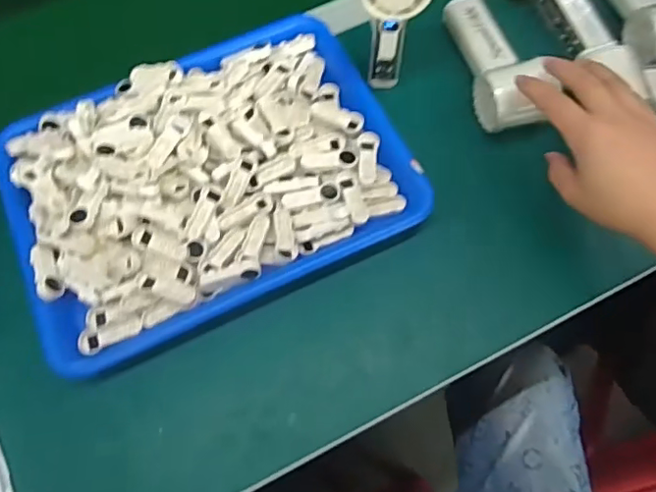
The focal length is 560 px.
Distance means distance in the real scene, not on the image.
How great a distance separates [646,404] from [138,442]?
0.607 meters

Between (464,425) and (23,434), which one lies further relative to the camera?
(464,425)

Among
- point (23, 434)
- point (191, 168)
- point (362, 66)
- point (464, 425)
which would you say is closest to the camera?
point (23, 434)

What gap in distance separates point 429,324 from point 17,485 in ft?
1.095

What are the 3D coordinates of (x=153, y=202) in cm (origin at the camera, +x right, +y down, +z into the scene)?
(-14.8, -3.7, 47.3)

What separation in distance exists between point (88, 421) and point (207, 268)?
145 mm

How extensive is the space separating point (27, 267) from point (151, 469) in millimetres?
192

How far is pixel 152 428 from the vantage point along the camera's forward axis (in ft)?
1.402

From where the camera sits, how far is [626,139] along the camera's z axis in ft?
1.323

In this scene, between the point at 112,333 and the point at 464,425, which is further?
the point at 464,425

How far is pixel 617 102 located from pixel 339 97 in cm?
23.7

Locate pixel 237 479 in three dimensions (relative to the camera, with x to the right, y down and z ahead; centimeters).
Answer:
(-6.7, 17.2, 42.2)

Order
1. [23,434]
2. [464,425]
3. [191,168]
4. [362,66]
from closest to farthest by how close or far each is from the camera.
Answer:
[23,434] → [191,168] → [362,66] → [464,425]

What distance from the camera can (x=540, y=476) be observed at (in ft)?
1.940

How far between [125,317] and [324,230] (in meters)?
0.178

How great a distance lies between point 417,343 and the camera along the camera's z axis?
454 mm

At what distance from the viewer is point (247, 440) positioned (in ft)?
1.416

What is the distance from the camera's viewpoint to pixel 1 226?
0.477m

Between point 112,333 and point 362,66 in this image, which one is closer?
point 112,333

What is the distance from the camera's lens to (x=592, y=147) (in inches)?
16.07

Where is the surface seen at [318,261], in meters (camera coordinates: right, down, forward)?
(-0.008, 0.013, 0.467)

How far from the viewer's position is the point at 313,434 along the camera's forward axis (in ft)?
1.434

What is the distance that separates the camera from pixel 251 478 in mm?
424
